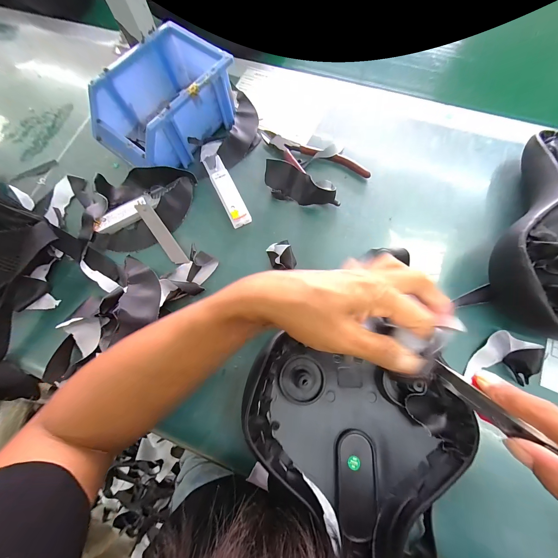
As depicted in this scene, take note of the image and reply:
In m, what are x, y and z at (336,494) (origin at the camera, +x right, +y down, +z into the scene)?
(0.046, 0.172, 0.200)

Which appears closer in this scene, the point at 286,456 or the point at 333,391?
the point at 286,456

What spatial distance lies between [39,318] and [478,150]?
2.005 feet

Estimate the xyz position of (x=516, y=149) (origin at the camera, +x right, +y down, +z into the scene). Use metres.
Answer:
(0.319, -0.173, 0.336)

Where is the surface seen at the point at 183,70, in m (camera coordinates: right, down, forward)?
(-0.147, -0.322, 0.387)

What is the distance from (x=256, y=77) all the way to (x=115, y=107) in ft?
0.728

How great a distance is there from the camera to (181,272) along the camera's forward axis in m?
0.309

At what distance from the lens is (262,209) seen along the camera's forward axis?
13.01 inches

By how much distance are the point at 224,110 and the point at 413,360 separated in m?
0.379

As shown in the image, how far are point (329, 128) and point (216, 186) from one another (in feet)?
0.632

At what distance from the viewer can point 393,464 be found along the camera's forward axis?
0.205m

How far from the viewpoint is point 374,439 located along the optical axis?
212 millimetres

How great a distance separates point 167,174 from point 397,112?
347 mm

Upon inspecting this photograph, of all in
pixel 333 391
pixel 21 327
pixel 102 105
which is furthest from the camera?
pixel 102 105

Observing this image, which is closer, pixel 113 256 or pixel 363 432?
pixel 363 432

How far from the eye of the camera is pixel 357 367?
231 mm

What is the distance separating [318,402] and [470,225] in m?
0.278

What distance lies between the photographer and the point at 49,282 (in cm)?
31.2

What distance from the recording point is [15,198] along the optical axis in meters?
0.364

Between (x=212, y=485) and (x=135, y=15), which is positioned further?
(x=135, y=15)

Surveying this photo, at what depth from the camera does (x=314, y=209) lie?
0.330m

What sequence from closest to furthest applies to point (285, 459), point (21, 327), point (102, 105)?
1. point (285, 459)
2. point (21, 327)
3. point (102, 105)

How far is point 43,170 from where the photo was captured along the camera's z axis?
37.1 centimetres
